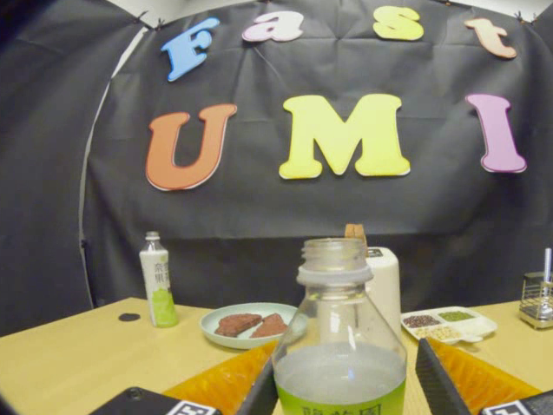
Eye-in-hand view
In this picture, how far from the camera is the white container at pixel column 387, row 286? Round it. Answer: 34 centimeters
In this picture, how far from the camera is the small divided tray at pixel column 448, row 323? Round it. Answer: 37 centimeters
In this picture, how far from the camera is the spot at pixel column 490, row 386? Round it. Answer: 6 centimeters
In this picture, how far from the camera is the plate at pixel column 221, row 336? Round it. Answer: 40 centimeters
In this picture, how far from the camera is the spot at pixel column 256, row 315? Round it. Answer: 54 centimeters
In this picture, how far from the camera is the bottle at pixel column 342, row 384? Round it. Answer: 9 centimeters
